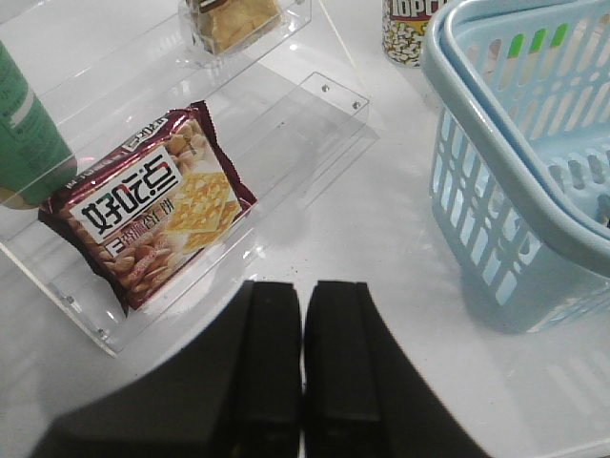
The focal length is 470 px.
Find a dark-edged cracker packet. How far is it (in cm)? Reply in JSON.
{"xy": [145, 209], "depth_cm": 35.8}
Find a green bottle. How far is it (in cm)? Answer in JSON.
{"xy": [36, 159], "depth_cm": 32.5}
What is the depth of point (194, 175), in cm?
38.1
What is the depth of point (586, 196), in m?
0.45
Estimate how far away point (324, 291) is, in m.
0.11
